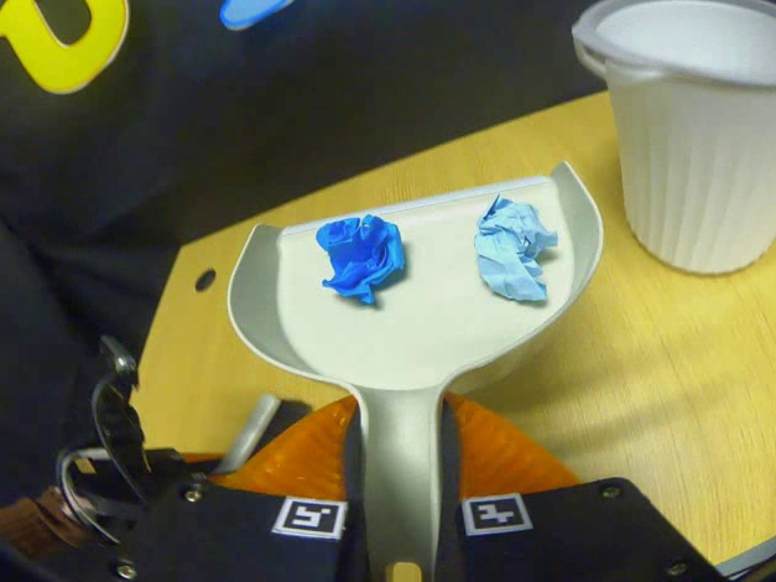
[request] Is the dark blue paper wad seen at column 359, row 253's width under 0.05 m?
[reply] Yes
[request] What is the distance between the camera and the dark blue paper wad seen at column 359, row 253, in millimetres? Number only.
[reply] 204
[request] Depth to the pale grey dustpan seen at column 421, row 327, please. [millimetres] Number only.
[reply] 187
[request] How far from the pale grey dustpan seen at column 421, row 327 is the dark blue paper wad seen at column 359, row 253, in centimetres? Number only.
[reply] 5.2
